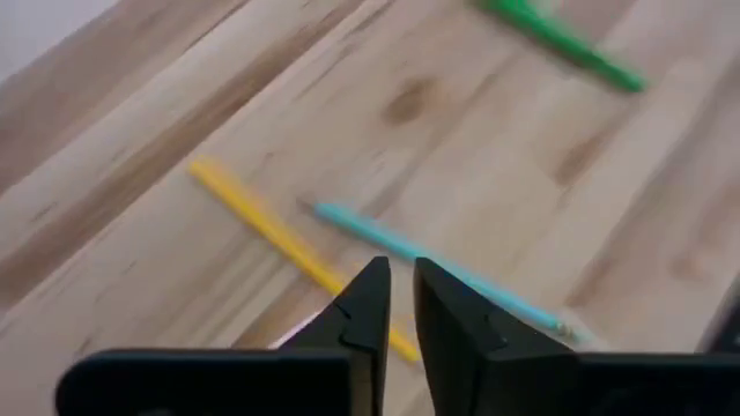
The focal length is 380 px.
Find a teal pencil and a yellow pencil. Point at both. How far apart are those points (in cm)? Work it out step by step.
Teal pencil: pixel (365, 227), depth ≈ 21.3 cm
Yellow pencil: pixel (220, 180), depth ≈ 20.2 cm
Gap across the image ≈ 8.3 cm
Depth gap = 21.3 - 20.2 = 1.1 cm
Total distance = √(gap across the image² + depth gap²) = √(8.3² + 1.1²) = 8.4 cm
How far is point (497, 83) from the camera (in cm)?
24.7
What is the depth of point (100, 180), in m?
0.191
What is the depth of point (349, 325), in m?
0.066
